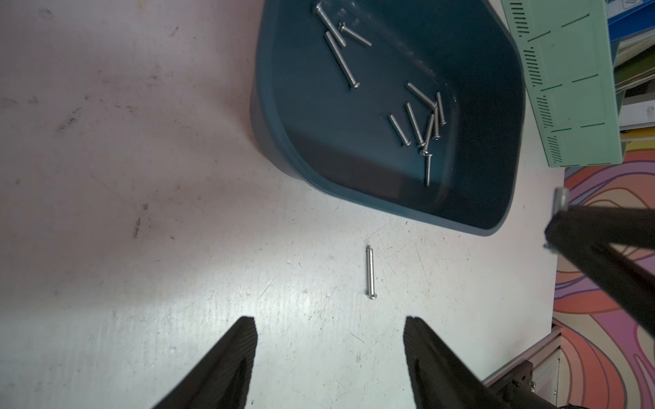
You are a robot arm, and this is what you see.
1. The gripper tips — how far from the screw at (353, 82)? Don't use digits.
Seventeen centimetres.
